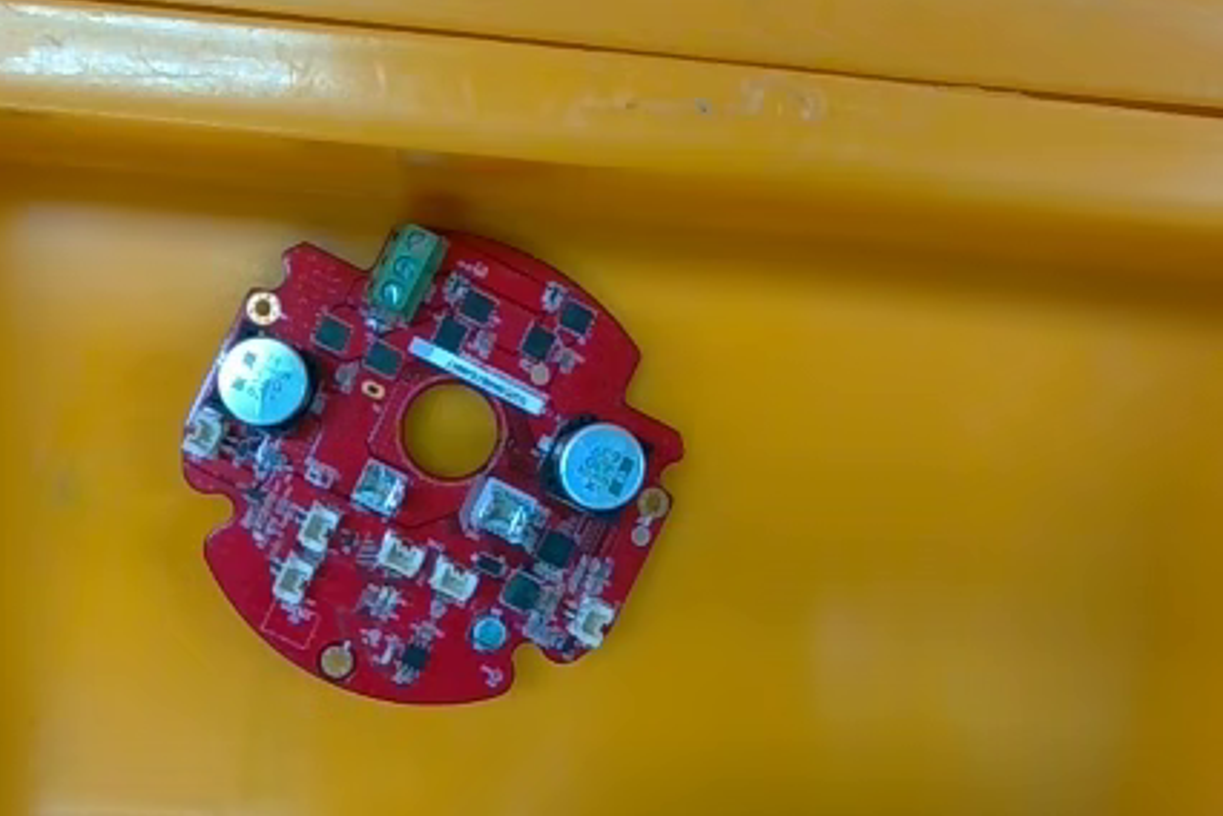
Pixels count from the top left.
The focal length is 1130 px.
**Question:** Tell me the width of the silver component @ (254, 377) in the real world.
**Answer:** approximately 1.5 cm

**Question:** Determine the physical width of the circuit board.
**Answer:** approximately 9.0 cm

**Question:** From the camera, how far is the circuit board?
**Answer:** approximately 21.7 cm

